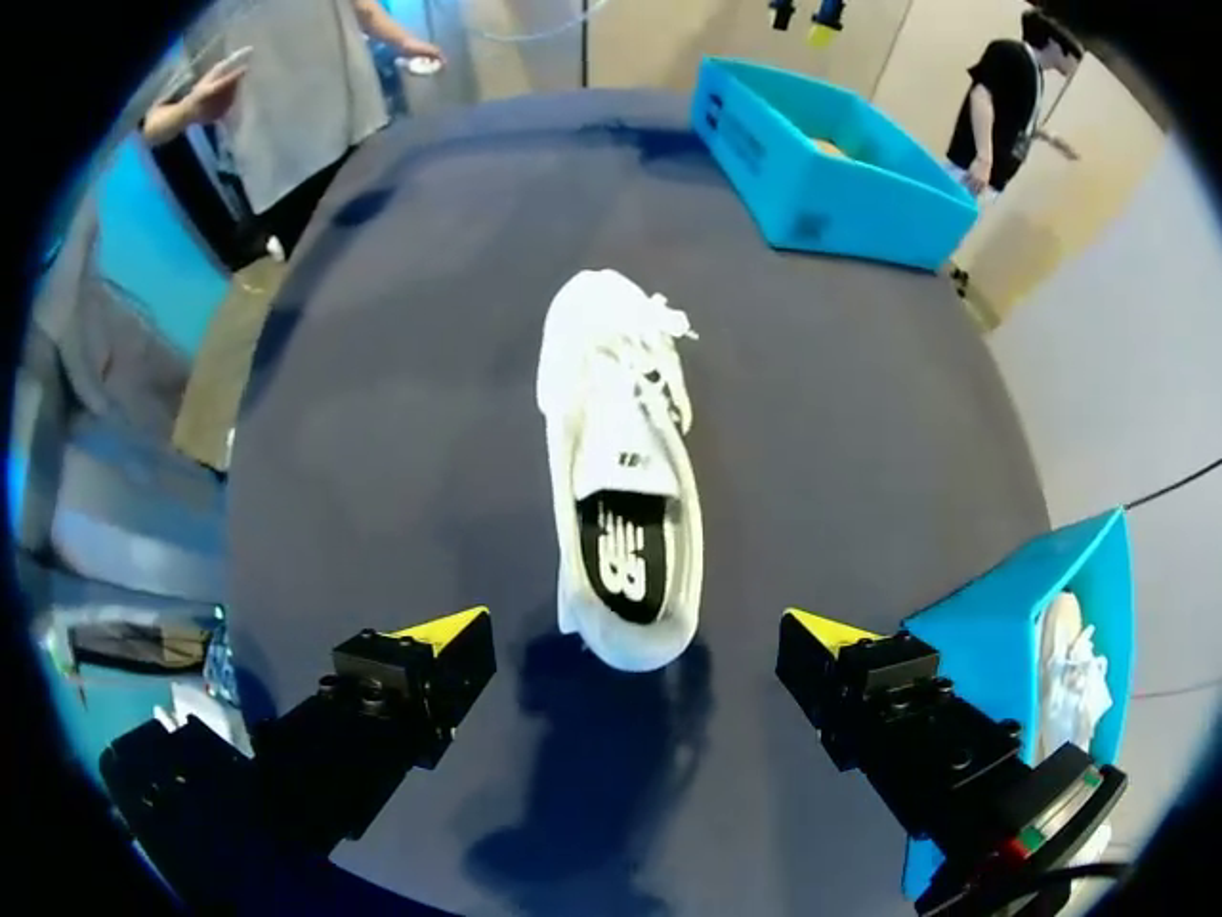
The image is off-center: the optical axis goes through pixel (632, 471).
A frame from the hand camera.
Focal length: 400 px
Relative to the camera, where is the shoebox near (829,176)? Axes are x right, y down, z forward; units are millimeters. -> (189, -290, 287)
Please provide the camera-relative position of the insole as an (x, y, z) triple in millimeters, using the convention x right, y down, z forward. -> (-10, 34, 247)
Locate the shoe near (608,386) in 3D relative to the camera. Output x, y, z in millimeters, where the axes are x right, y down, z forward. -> (-17, -46, 221)
